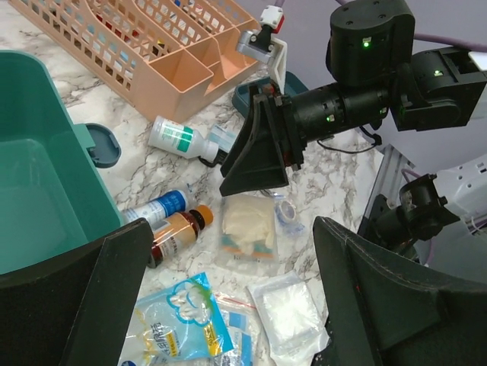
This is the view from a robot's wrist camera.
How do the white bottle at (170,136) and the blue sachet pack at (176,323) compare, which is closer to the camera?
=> blue sachet pack
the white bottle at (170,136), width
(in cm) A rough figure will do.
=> 4
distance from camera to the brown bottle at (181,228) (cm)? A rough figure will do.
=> 35
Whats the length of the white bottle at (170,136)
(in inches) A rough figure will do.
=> 4
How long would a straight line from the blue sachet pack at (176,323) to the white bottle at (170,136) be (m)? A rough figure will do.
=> 0.24
